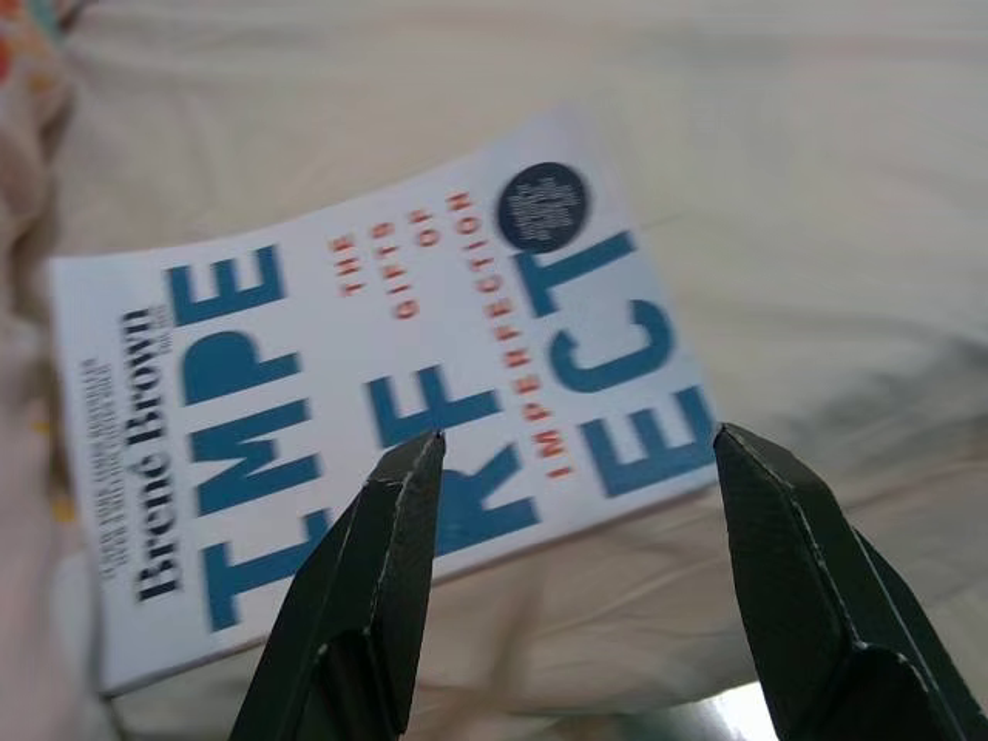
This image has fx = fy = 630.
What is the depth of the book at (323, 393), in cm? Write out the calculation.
True size ≈ 19.2 cm
Endpoints: (75, 480), (656, 277)
Size in the image = √((656 - 75)² + (480 - 277)²) = 615 px
Distance = focal length × true size / size in the image = 630 × 19.2 / 615 = 19.7 cm
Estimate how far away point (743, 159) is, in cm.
26.5
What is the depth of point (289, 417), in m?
0.202
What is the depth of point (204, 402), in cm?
20.4
